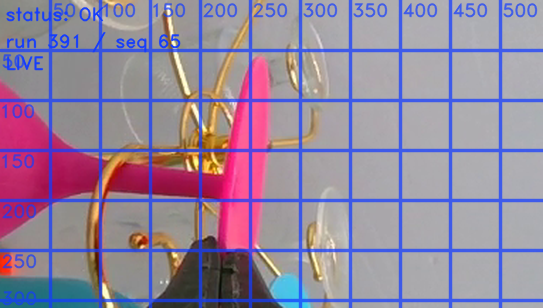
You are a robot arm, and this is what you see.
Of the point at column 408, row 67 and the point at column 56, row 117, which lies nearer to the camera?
The point at column 408, row 67, it seems.
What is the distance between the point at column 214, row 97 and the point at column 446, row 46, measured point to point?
Close to 244 mm.
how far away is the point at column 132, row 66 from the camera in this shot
Looks like 550 mm.
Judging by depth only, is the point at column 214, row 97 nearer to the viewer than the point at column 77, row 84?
yes
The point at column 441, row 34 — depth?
Close to 470 mm.
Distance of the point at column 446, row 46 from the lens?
It's roughly 468 mm from the lens.
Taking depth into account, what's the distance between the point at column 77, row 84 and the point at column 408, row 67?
They're about 302 mm apart.
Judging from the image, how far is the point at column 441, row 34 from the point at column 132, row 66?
~264 mm
